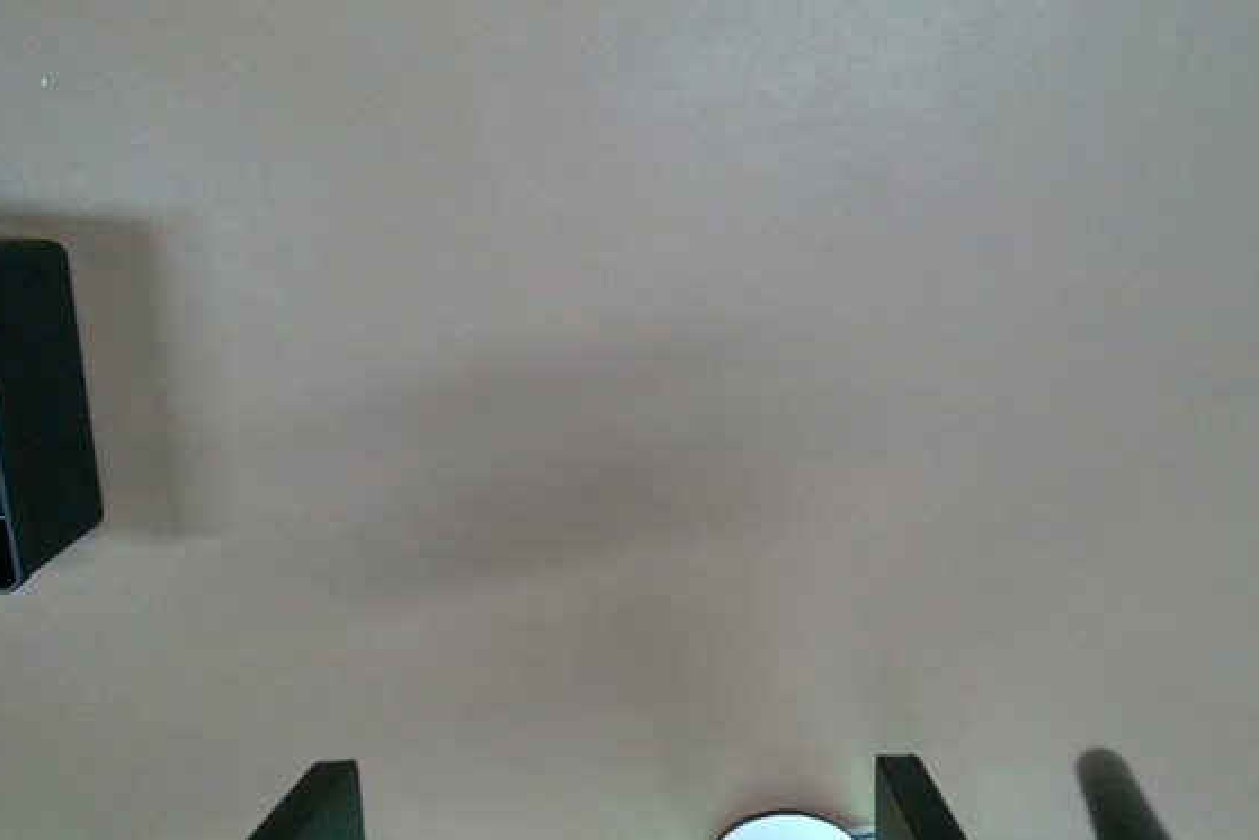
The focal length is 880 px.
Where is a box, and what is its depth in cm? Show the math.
Location: (19, 395)
Opposite edges: (27, 239), (27, 579)
Apparent size = 579 − 239 = 340 px
Actual size ≈ 23.4 cm
Distance from the camera = focal length × actual size / apparent size = 880 × 23.4 / 340 = 60.6 cm
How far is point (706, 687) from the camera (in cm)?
70.8
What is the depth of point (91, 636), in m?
0.722
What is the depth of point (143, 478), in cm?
67.7
